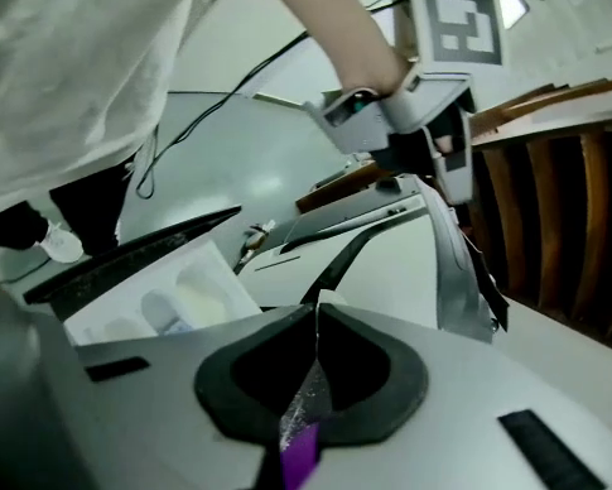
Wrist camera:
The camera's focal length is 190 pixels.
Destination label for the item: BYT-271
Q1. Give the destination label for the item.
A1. The item's destination label is BYT-271.

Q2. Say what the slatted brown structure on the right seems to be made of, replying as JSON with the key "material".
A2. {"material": "wood"}

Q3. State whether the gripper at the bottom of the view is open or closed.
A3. Closed, or nearly so

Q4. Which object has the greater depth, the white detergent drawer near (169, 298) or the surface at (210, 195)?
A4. The surface at (210, 195).

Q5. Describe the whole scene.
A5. A wide-angle view looks past dark gripper tips toward a white appliance with an open white compartment tray. A person in a light top stands at the upper left, and an arm reaches in from the top beside a grey and white device with a black-and-white square marker. A slatted brown wooden structure is on the right, and a dark cable runs across the background.

